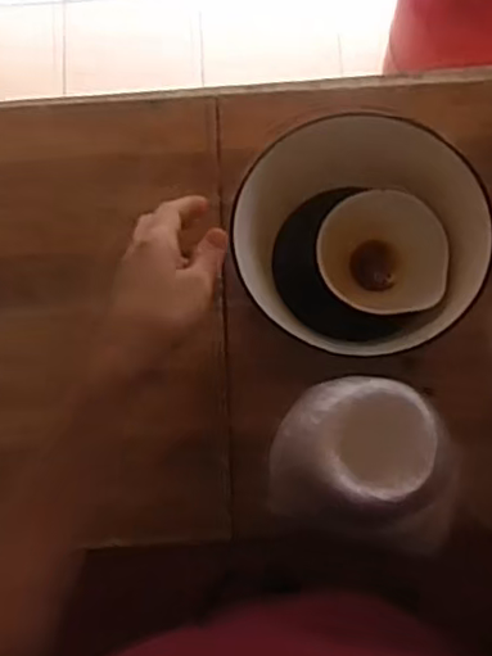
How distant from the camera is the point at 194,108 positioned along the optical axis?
2.287ft

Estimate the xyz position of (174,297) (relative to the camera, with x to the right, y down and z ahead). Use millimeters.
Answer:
(-44, -18, 465)

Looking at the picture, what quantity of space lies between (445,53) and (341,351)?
0.831 m

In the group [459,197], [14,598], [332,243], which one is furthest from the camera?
[332,243]

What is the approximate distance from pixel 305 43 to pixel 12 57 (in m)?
0.669

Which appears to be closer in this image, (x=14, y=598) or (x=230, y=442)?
(x=14, y=598)

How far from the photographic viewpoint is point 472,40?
1191 millimetres

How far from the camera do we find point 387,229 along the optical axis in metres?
0.660

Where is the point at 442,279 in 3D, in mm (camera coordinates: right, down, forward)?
(154, -38, 598)

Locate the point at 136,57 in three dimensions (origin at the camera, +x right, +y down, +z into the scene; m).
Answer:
(-0.234, -0.581, 1.697)

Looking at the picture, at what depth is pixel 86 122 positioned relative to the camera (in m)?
0.675

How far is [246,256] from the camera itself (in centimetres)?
58.7

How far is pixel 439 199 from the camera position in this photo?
59.4 cm

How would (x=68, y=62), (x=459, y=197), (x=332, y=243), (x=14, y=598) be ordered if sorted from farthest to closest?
(x=68, y=62) > (x=332, y=243) > (x=459, y=197) > (x=14, y=598)

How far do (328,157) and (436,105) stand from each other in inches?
5.74

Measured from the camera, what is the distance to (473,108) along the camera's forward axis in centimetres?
68.0

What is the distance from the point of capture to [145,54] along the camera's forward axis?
1.695 meters

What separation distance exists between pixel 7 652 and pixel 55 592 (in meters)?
0.045

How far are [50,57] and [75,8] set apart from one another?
120mm

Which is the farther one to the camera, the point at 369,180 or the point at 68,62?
the point at 68,62

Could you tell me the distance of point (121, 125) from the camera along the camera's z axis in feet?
2.238

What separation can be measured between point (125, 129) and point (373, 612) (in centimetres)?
45.3

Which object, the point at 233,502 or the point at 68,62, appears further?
the point at 68,62
